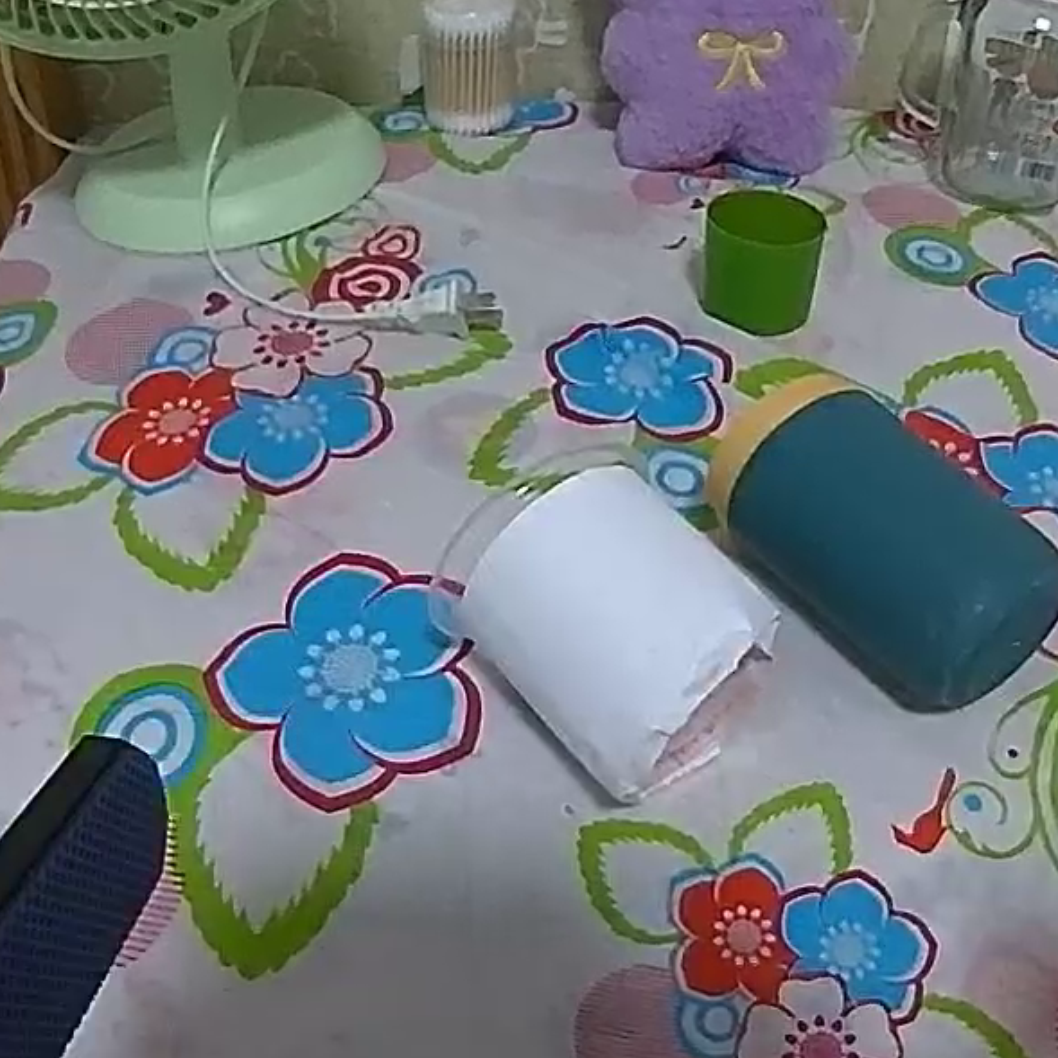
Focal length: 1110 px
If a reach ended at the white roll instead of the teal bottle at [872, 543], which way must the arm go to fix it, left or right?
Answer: right
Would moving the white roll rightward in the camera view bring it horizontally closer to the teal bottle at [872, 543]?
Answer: yes
